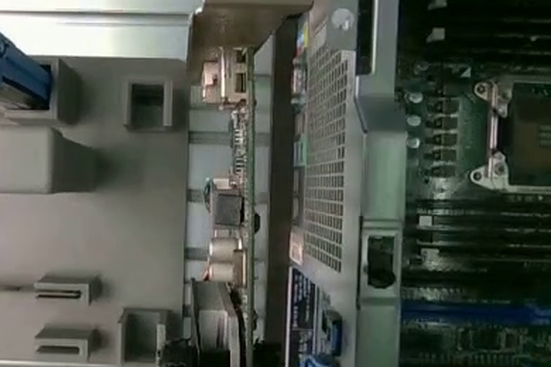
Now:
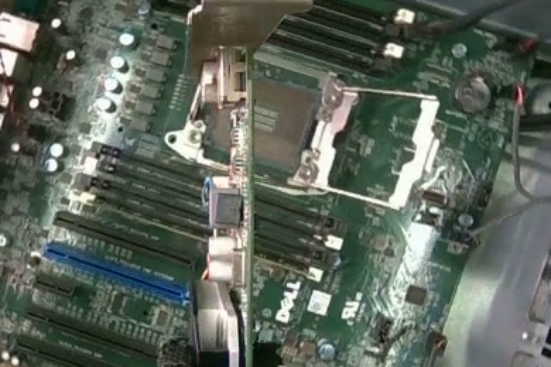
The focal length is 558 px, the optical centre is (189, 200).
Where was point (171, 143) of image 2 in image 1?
[477, 180]
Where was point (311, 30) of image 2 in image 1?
out of view
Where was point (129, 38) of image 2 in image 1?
[417, 96]
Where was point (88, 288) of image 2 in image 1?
[436, 333]
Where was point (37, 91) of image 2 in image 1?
hidden
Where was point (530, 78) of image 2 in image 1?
out of view
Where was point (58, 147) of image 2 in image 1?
hidden
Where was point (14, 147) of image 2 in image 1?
hidden
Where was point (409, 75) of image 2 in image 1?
out of view
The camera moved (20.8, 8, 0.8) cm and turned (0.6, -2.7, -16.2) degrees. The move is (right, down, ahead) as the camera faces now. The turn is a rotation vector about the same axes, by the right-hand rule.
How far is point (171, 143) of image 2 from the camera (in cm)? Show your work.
Match in image 1: (477, 180)
Lens distortion: small
Corrected for the turn = (477, 180) rotated by (-0.6, 2.7, 16.2) degrees = (504, 272)
Parallax in x = 504 - 171 = 333 px
Pixels from centre = 504 - 189 = 315 px
Depth = (focal length · move right - pixels from centre · move ahead) / parallax = (558 · 20.8 - 315 · 0.8) / 333 = (11606.4 - 252) / 333 = 11354.4 / 333 = 34.1 cm
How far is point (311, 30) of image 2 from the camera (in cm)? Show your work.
Match in image 1: out of view, so can't triangulate
Depth ≈ 33.0 cm
